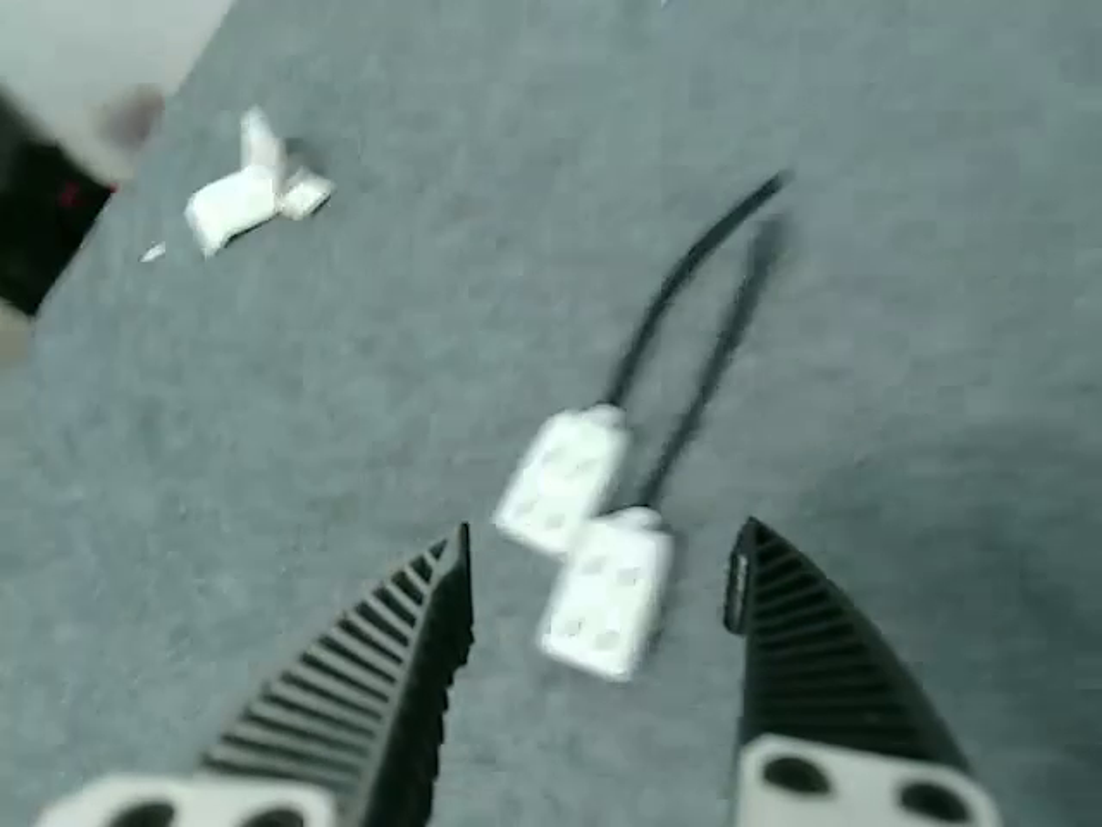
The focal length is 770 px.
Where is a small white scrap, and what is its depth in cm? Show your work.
Position in the image: (248, 193)
Endpoints: (196, 243), (286, 155)
Apparent size = sqrt((286 - 196)^2 + (243 - 155)^2) = 126 px
Actual size ≈ 6.1 cm
Depth = focal length * actual size / apparent size = 770 * 6.1 / 126 = 37.3 cm
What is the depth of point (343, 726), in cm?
8.5
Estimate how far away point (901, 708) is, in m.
0.085
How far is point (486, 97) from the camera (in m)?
0.366
